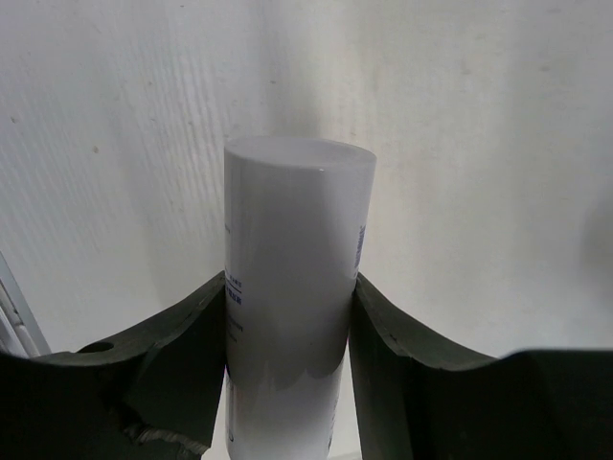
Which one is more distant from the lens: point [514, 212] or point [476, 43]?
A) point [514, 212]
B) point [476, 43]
A
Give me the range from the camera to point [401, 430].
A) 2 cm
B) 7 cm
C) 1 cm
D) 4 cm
B
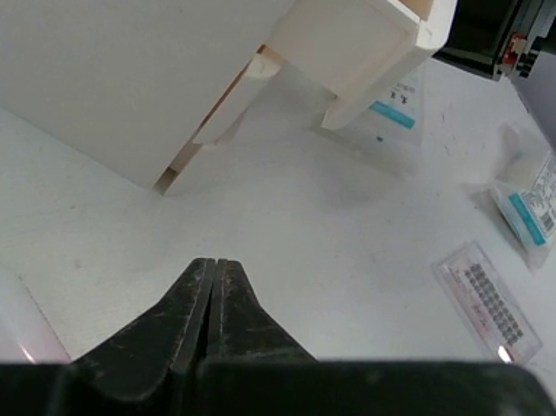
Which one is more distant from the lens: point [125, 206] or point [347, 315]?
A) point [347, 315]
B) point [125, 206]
A
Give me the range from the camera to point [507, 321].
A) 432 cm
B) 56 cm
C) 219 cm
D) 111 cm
B
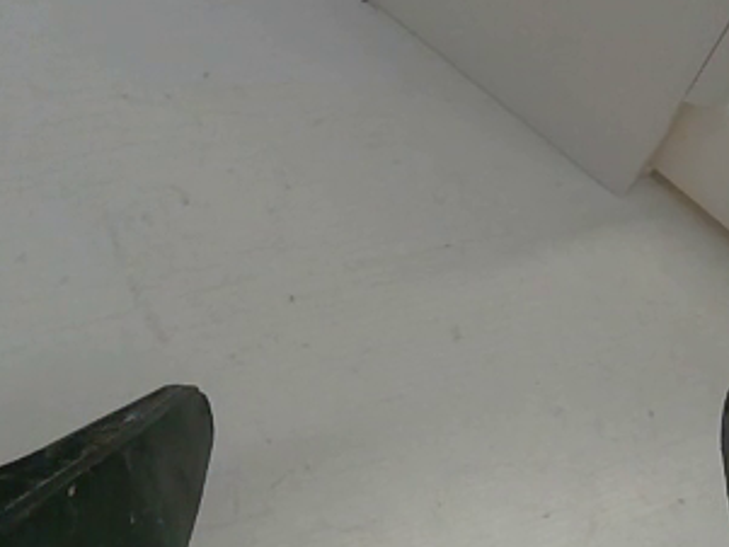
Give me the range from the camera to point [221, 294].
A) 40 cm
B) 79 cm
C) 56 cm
A
